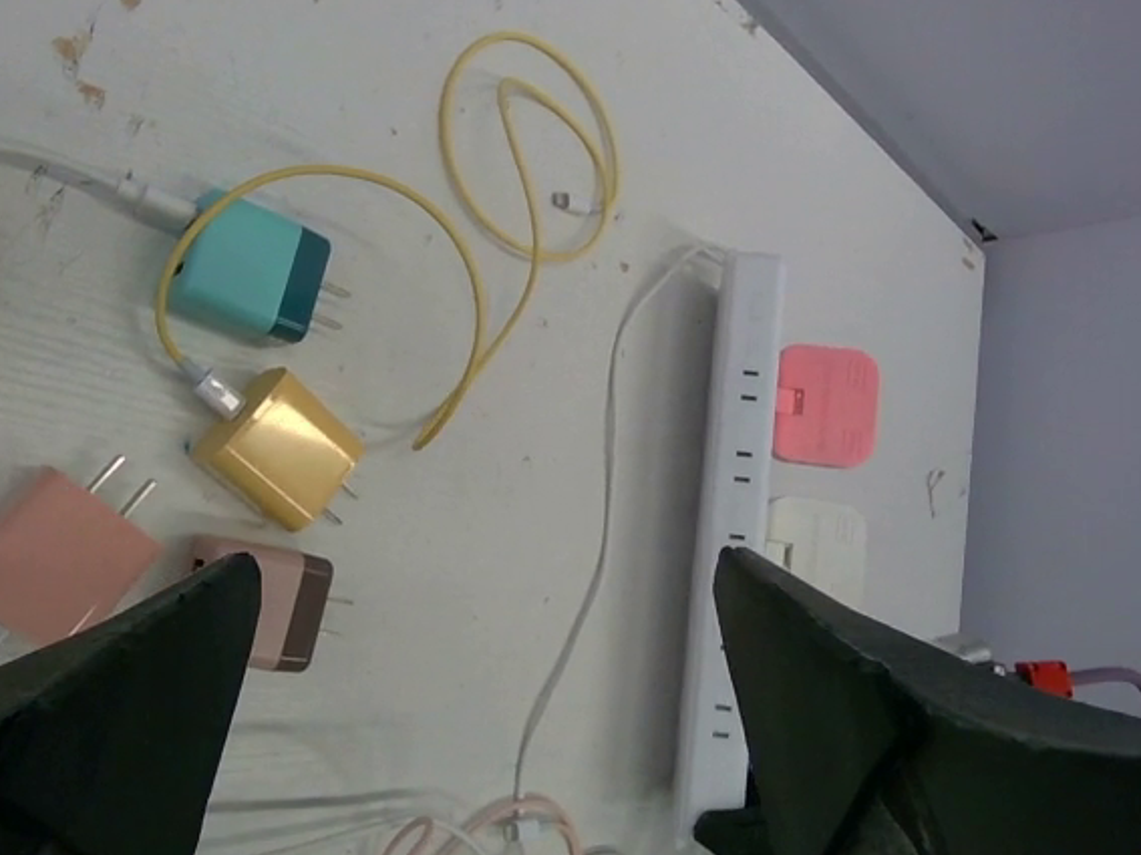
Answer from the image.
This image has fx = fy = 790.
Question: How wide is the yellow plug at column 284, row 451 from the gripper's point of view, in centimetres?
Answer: Roughly 4 cm

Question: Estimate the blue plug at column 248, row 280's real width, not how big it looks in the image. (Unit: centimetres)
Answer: Roughly 4 cm

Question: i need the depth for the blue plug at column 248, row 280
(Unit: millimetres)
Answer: Roughly 260 mm

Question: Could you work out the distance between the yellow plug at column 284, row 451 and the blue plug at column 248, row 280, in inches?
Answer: Roughly 2 in

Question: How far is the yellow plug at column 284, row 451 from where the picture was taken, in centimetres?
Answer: Roughly 27 cm

